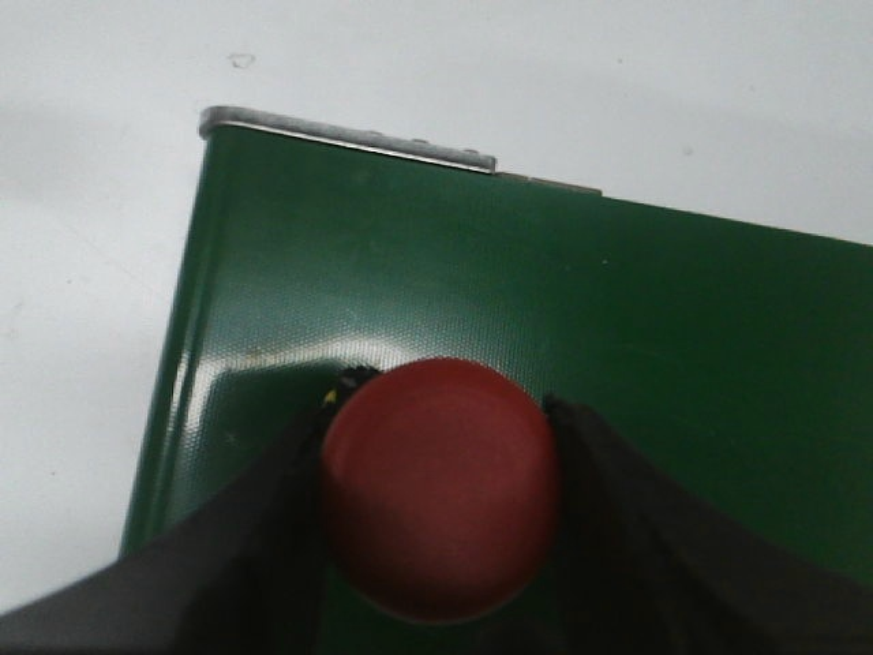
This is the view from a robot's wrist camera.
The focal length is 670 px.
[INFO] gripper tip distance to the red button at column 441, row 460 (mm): 20
